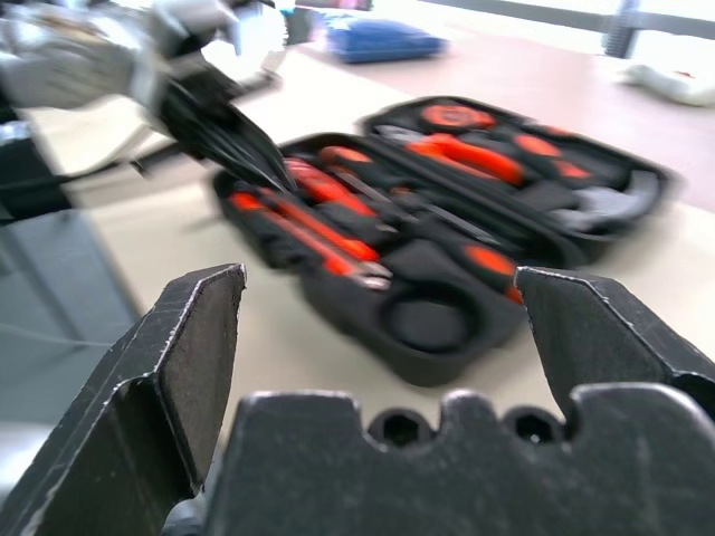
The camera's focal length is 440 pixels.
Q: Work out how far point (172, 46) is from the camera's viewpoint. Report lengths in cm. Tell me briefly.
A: Point (172, 46) appears at a camera distance of 28.2 centimetres.
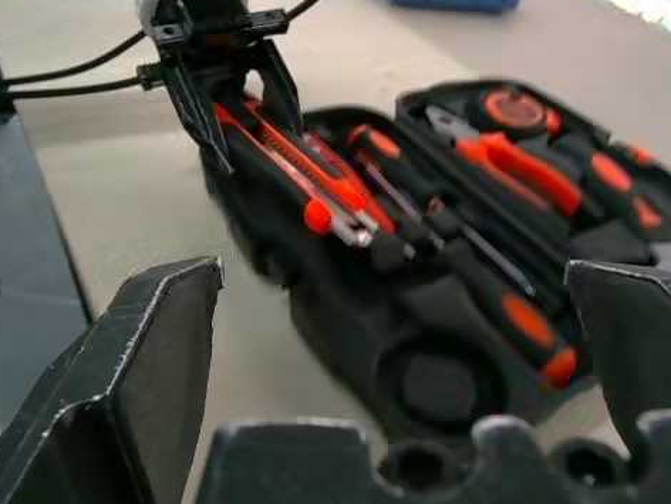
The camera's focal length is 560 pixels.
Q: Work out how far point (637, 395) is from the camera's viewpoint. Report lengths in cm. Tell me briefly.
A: Point (637, 395) appears at a camera distance of 7.8 centimetres.
